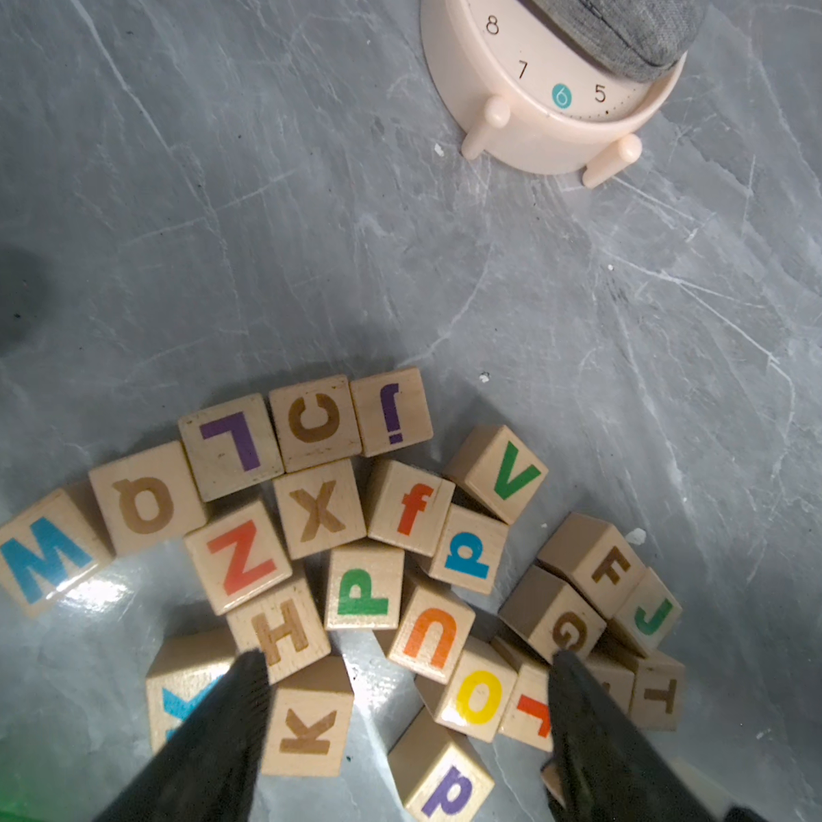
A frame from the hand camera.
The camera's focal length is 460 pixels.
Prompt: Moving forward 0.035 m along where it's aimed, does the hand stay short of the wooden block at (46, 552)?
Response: yes

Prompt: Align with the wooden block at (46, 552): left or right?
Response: Left, that's it.

